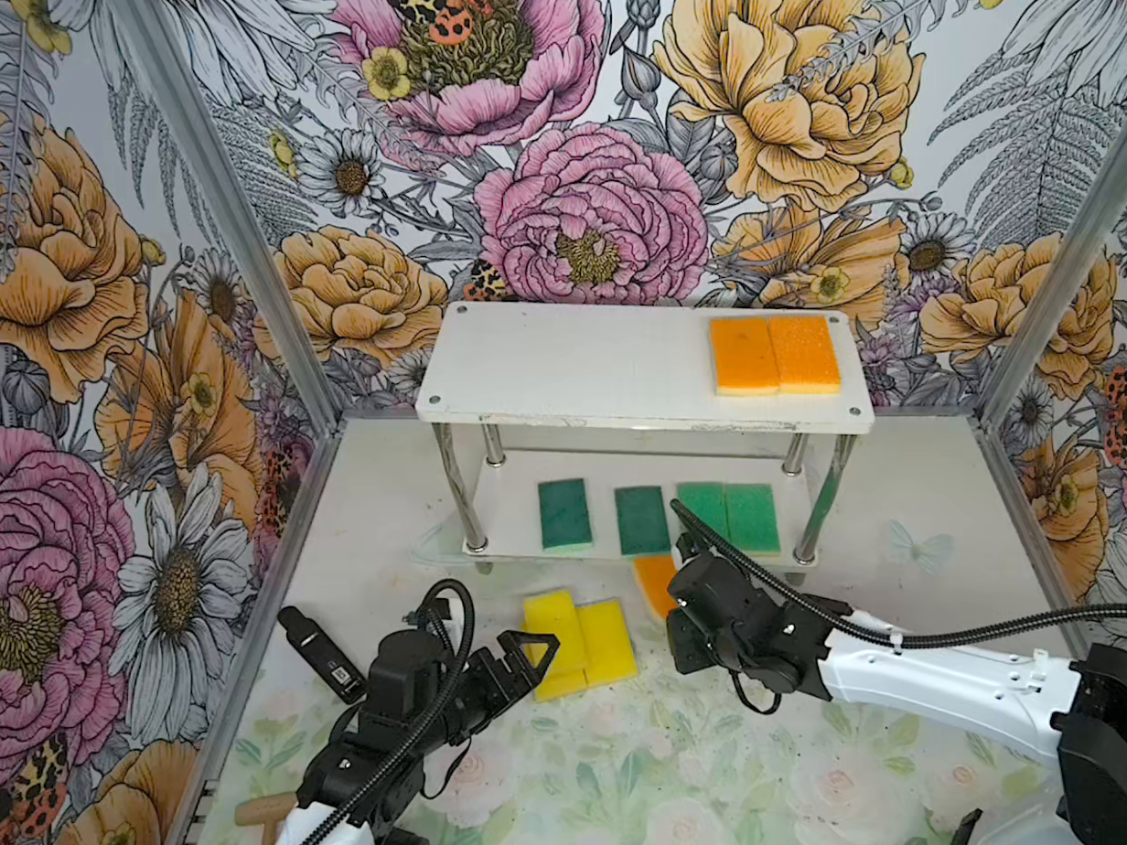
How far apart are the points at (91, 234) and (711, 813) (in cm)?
93.1
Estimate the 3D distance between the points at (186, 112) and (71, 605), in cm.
60.2
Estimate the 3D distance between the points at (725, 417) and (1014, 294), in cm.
65.7
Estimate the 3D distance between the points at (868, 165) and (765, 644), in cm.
70.1
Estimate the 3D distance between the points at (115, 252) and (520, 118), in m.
0.50
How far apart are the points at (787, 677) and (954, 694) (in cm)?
13.4
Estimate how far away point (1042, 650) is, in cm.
48.2
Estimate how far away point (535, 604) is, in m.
0.96
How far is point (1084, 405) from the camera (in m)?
1.05
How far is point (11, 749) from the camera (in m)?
0.63
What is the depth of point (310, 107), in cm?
88.7
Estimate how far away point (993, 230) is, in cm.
103.0
